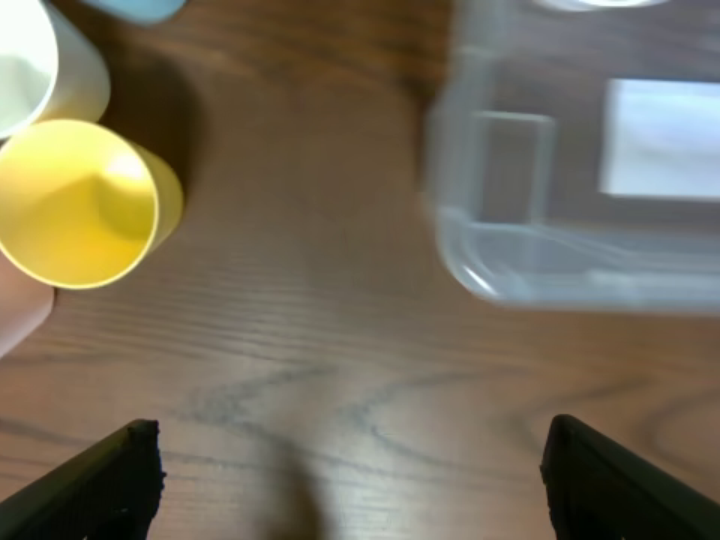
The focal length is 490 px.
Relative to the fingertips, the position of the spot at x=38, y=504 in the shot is lower.
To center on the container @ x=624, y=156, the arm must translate right.
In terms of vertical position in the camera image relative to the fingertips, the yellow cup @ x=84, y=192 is further up.
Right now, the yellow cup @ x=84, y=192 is 10 in from the gripper tips.
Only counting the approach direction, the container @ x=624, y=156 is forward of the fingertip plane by 10 in.
